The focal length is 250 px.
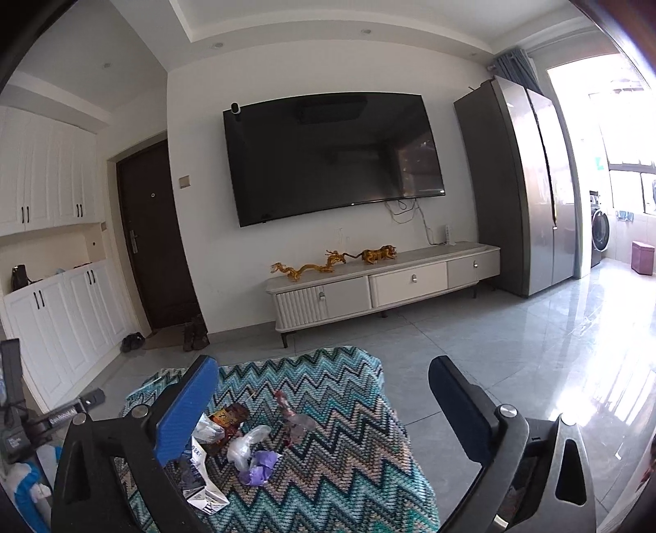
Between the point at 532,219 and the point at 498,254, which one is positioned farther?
the point at 498,254

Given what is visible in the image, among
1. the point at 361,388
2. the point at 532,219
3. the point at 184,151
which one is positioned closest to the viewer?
the point at 361,388

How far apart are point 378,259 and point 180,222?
1.48 m

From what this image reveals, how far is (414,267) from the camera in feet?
5.36

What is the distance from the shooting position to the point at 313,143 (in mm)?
1550

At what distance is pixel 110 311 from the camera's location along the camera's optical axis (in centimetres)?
178.3

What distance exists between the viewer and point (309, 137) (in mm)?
1534

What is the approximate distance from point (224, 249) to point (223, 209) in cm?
28.9

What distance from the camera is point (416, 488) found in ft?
0.72

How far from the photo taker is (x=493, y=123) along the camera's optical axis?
1.31 m

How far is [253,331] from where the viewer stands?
186.1cm

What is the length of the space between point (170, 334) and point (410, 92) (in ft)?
10.32

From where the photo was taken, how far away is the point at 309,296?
61.67 inches

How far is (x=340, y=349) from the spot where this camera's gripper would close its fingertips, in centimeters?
47.4

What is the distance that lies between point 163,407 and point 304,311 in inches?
60.00

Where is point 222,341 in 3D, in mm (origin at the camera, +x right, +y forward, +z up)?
(-803, 1846, -443)

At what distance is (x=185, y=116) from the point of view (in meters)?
1.41

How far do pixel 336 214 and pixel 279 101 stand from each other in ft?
3.13

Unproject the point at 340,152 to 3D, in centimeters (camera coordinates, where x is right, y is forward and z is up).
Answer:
(11.4, 159.3, 93.4)

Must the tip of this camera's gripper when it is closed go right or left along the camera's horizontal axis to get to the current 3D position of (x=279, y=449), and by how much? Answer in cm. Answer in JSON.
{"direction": "left", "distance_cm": 7.0}

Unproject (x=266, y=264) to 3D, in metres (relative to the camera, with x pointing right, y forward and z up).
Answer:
(-0.404, 1.751, 0.148)

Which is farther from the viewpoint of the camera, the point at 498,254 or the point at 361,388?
the point at 498,254

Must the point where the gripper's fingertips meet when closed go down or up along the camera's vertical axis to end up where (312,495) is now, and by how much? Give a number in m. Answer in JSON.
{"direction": "down", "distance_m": 0.232}

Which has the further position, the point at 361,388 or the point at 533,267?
the point at 533,267

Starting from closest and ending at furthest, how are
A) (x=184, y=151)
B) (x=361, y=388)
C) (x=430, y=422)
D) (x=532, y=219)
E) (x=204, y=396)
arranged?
(x=204, y=396) → (x=361, y=388) → (x=430, y=422) → (x=532, y=219) → (x=184, y=151)

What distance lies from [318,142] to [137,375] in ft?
7.24

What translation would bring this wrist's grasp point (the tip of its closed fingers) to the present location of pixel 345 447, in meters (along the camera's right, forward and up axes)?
(0.030, 0.187, -0.202)
